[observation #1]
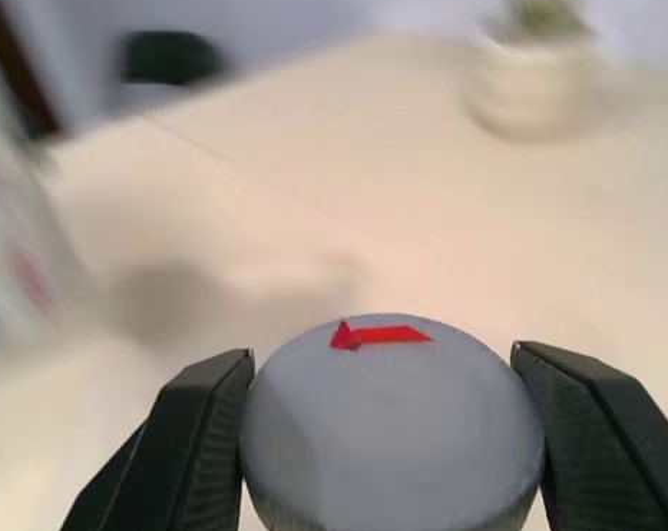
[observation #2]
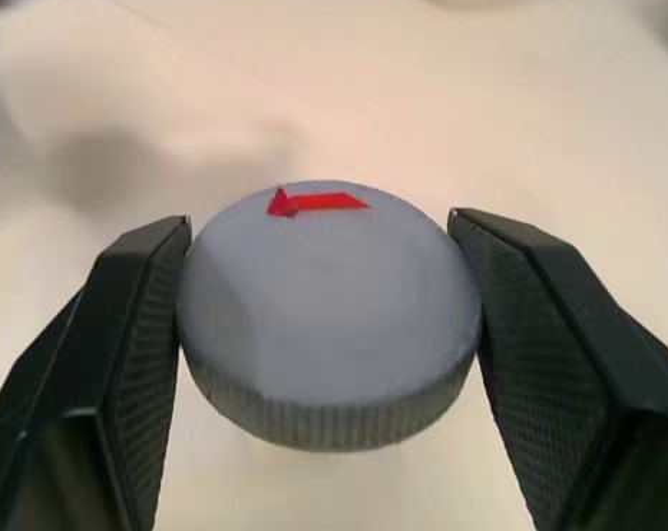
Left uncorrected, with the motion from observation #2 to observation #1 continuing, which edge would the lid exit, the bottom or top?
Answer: Bottom
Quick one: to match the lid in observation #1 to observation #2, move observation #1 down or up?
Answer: Up
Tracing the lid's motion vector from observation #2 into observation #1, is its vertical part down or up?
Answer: Down
